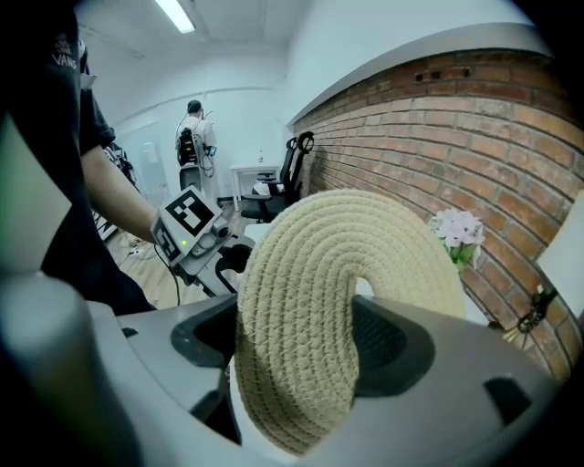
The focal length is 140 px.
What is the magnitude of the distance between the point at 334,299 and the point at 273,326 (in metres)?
0.04

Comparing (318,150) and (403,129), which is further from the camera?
(318,150)

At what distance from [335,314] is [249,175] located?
2535mm

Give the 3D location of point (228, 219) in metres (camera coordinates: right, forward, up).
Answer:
(-1.023, 2.007, 0.173)

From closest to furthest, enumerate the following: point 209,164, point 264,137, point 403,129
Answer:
point 403,129, point 209,164, point 264,137

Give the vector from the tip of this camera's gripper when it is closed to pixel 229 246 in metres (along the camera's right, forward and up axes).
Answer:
(-0.101, 0.108, 0.026)

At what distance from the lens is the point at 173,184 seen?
1.68 metres

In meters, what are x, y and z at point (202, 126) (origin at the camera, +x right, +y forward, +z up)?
(-1.400, 1.550, 1.579)

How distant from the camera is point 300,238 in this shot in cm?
9.1

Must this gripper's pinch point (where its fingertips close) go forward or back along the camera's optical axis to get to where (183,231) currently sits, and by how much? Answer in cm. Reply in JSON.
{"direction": "forward", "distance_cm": 3.8}

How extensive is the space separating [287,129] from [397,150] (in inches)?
88.19

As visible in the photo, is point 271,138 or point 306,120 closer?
point 306,120

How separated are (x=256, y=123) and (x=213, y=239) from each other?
2616 millimetres

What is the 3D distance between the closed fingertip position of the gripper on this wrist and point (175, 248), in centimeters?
14.6

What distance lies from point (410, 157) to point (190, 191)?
2.242 ft

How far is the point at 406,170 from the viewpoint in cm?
43.3

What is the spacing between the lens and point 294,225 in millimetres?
92

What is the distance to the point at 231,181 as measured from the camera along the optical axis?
228.9cm

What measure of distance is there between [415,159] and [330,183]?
2.413 feet

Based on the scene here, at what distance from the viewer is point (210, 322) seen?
0.05m

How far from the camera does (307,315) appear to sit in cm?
8.0

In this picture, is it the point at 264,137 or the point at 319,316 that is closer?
the point at 319,316

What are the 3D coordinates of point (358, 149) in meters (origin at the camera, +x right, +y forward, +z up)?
(0.374, 0.699, 0.480)

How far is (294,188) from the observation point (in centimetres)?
123.6

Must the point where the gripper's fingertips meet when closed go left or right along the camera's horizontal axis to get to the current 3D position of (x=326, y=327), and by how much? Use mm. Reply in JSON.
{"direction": "right", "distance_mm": 28}

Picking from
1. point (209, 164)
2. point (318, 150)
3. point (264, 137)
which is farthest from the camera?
point (264, 137)

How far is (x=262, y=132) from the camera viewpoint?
6.728ft
